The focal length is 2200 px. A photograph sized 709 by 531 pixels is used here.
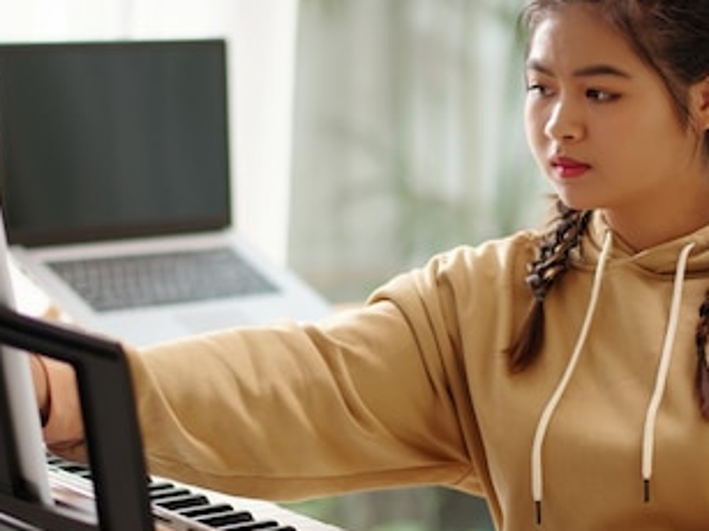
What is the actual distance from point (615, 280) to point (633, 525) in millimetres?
222

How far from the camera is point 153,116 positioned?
9.16ft

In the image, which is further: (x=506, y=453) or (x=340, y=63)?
(x=340, y=63)

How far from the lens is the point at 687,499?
5.80ft

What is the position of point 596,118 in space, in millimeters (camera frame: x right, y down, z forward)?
(197, -119, 1779)

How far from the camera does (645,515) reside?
1.79 metres

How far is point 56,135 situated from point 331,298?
948 millimetres

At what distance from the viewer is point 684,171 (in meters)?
1.87

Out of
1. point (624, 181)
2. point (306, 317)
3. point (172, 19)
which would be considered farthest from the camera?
point (172, 19)

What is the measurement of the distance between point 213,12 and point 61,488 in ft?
5.26

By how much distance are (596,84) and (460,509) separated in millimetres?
1993

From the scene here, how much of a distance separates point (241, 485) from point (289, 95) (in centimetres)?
145

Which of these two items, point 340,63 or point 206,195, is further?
point 340,63

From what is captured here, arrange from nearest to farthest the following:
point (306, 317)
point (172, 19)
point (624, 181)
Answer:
point (624, 181)
point (306, 317)
point (172, 19)

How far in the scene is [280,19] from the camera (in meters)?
3.23

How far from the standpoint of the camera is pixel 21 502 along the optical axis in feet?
4.87

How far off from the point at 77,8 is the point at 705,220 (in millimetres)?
1379

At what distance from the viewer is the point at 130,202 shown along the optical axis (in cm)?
275

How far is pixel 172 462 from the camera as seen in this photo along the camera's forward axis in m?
1.82

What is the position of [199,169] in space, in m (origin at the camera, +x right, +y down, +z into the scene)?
(-0.20, -0.12, 2.83)

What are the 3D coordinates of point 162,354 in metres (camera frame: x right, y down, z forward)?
(-0.16, 0.07, 1.82)

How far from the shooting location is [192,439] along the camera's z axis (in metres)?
1.82
